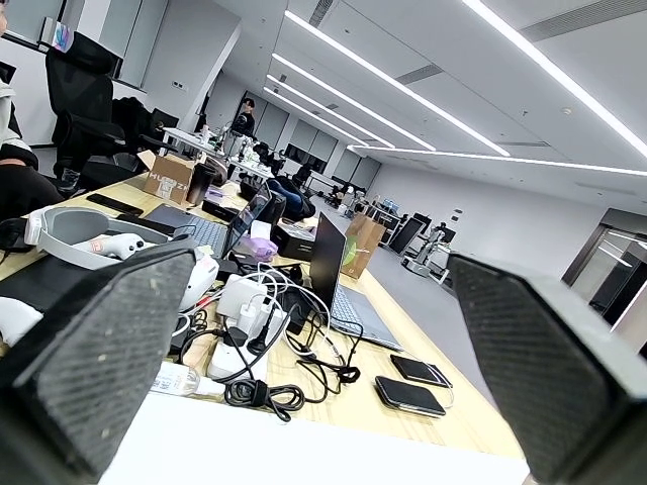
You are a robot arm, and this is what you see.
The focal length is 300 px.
Operator: How far off is pixel (157, 372) from whoever took this picture? Answer in a sentence.
Robot: It's roughly 7.5 cm from the lens.
Operator: Is pixel (361, 362) further away from the camera than pixel (190, 454)? Write 1 for yes and 0 for no.
Robot: 1
Operator: Is pixel (186, 424) or is pixel (496, 447) the farther one from the camera? Answer in a sentence.
Robot: Pixel (496, 447) is deeper.
Operator: pixel (162, 263) or pixel (216, 350) nearer to camera
Answer in a sentence.
Robot: Pixel (162, 263) is closest.
Operator: Pixel (361, 362) is how far from pixel (496, 447)? Answer in a sentence.
Robot: It's about 31.5 cm.
